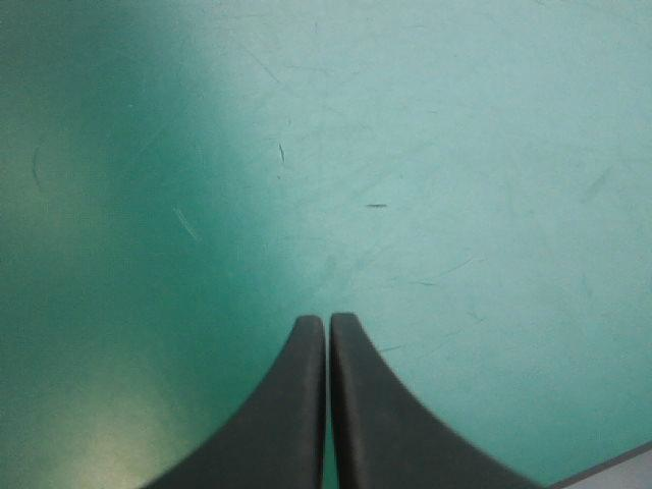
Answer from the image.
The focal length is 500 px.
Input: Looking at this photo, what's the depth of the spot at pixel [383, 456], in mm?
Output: 64 mm.
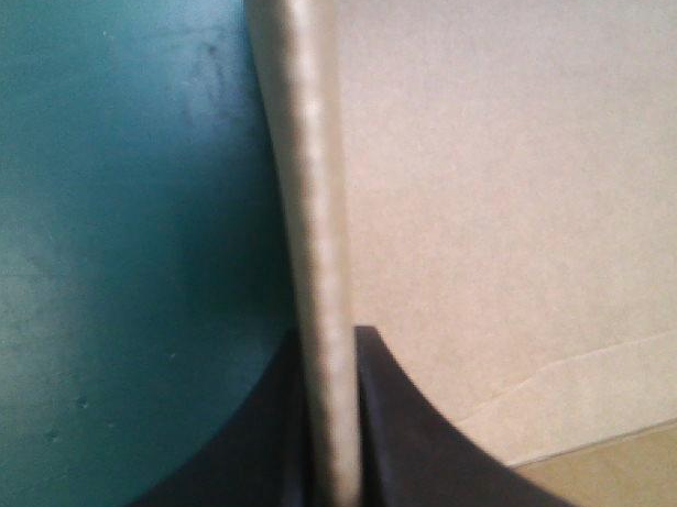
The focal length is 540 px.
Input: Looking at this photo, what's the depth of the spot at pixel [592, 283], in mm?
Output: 204 mm.
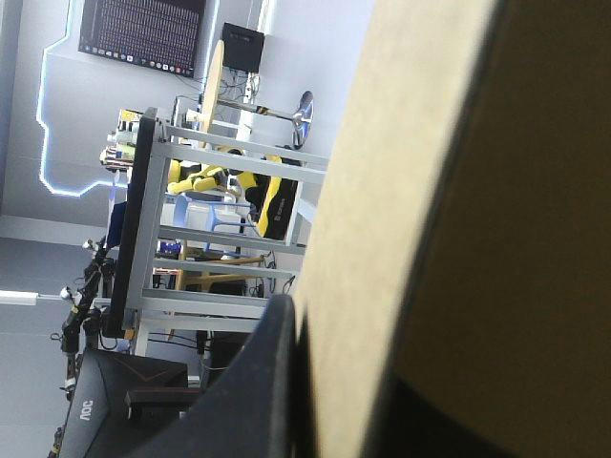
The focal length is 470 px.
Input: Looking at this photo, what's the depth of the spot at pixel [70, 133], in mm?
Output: 6162 mm.
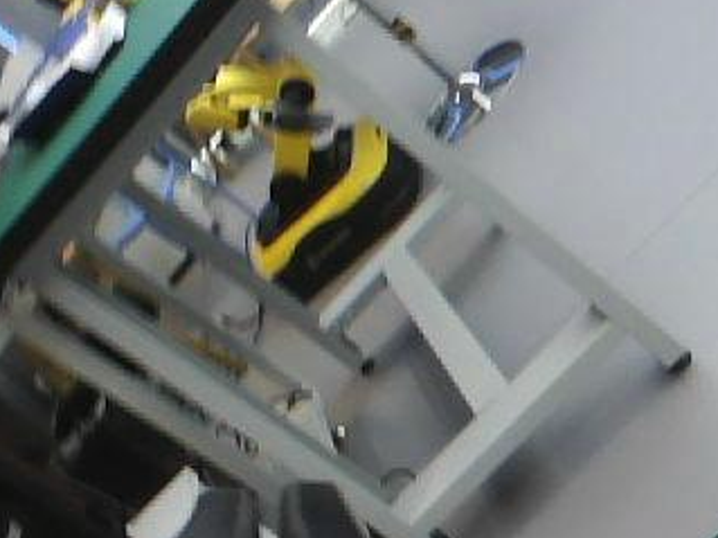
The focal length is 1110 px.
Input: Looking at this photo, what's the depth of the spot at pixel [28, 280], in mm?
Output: 1860 mm.
